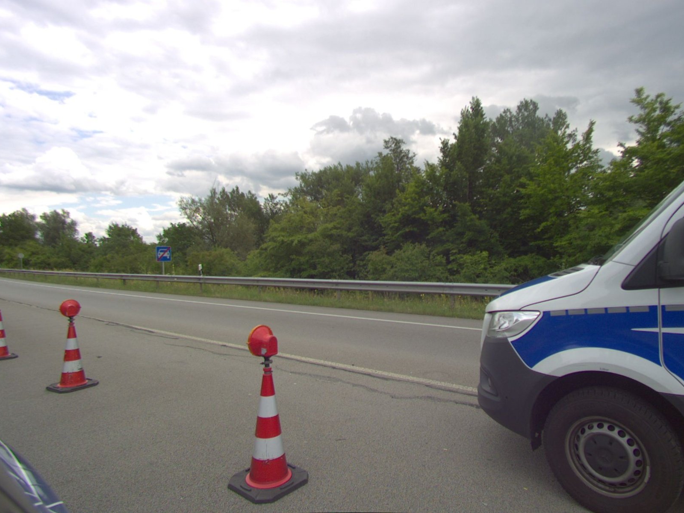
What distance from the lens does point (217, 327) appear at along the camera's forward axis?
961cm

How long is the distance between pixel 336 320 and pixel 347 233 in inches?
422

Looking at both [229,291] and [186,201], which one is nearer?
[229,291]

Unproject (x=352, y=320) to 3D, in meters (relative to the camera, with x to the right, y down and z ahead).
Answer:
(0.25, 1.51, 10.32)

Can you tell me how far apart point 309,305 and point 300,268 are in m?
7.33

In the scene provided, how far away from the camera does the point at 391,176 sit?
2140 centimetres

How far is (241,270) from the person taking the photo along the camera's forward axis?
24271 mm

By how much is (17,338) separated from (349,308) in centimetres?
766

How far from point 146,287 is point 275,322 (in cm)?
1376

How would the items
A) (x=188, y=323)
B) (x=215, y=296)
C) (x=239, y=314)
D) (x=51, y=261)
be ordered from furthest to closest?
(x=51, y=261), (x=215, y=296), (x=239, y=314), (x=188, y=323)

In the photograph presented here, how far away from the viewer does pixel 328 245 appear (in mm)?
19080

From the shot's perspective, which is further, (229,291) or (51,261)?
(51,261)

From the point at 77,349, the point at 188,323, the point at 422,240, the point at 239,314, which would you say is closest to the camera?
the point at 77,349

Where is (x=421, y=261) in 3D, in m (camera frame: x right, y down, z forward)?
(3.07, 0.19, 16.23)

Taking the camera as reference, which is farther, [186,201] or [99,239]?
[99,239]

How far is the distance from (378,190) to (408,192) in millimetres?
1993

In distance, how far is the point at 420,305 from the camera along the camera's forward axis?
13.1 metres

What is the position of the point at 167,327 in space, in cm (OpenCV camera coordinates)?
(-394, 156, 986)

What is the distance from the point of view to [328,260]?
1939 centimetres

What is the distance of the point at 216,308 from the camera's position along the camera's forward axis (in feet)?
44.7

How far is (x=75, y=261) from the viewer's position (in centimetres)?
6385

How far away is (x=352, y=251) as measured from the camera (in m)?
21.6

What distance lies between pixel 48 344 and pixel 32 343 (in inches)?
18.6
